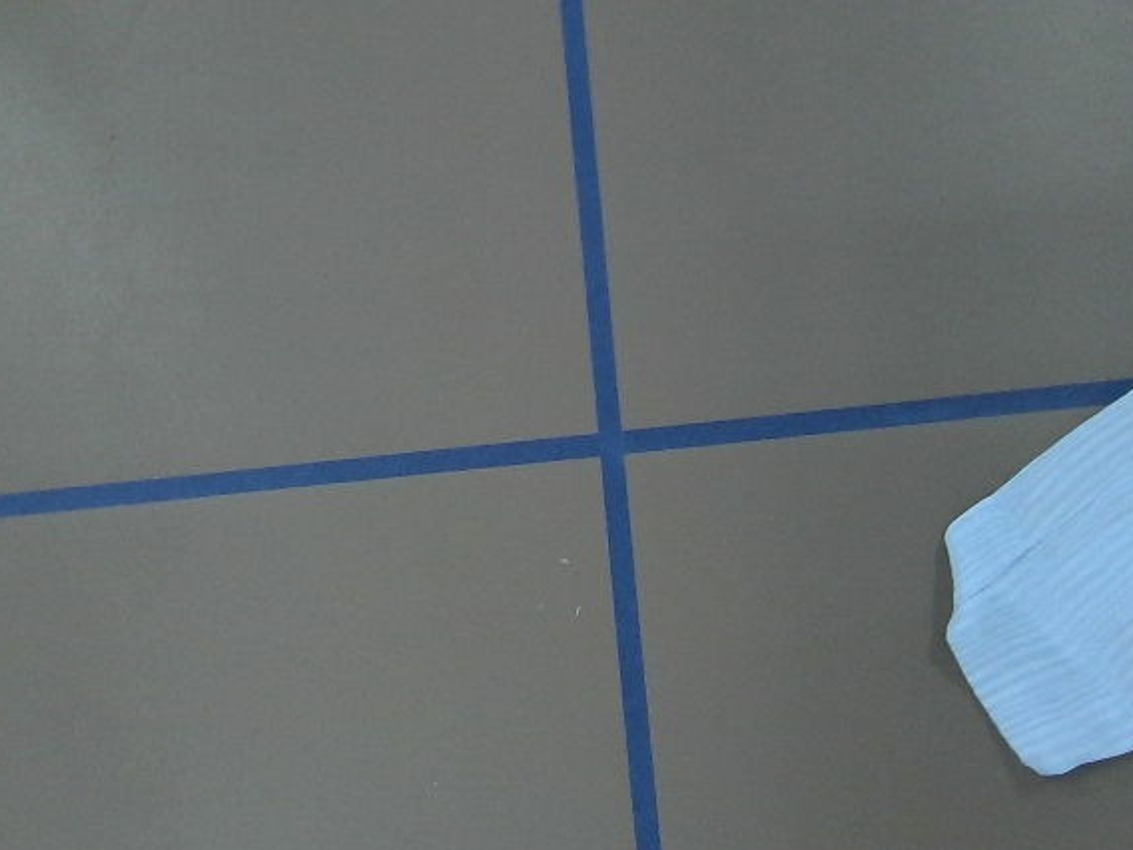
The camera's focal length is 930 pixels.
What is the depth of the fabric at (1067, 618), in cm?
36.5
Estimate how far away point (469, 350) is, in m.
0.395
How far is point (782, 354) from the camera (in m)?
0.387
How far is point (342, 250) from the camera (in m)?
0.402
